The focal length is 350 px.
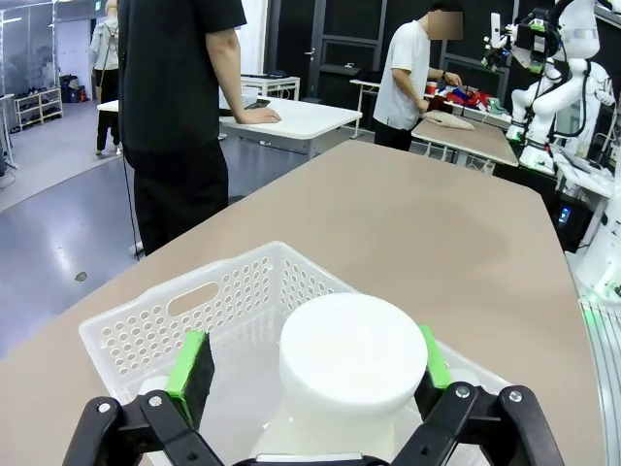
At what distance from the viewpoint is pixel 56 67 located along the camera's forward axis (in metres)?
4.849

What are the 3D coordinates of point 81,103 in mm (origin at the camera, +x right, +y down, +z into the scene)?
(-5148, -3086, 6319)

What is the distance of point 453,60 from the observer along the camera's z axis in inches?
154.33

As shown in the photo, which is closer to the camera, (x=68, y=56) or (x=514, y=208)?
(x=514, y=208)

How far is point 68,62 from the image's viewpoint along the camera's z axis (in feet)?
17.200

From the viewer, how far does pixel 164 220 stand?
1.146m

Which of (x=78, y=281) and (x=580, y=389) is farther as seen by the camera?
(x=78, y=281)

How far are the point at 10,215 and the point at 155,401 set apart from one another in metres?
3.262

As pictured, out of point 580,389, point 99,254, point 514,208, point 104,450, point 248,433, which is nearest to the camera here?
point 104,450

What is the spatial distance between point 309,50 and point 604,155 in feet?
14.309

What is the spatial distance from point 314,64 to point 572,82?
4201 mm

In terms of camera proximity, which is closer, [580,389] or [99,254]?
[580,389]

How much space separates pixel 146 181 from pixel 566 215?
277.5 centimetres

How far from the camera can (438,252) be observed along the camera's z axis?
0.508m

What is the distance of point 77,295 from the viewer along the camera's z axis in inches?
62.46

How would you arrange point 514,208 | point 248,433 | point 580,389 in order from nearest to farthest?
point 248,433, point 580,389, point 514,208

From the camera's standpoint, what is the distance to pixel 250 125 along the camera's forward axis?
3.720 feet

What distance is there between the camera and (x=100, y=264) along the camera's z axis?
1843mm

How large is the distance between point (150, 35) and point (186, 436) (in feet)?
3.420

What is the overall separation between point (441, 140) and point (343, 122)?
0.677 m

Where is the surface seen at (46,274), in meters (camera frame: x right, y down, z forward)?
(-1.583, 0.205, 1.687)

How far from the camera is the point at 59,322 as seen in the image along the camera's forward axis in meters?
0.302

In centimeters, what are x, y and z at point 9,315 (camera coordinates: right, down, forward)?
(-161.6, 40.3, 135.8)
